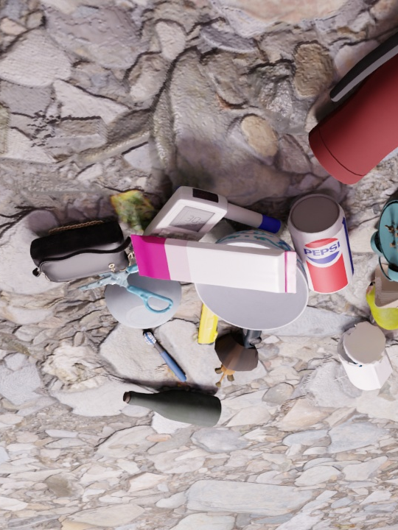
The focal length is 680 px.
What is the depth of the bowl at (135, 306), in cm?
92.5
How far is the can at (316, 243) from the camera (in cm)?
85.8
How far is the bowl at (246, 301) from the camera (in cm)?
85.7
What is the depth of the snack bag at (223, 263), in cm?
80.1
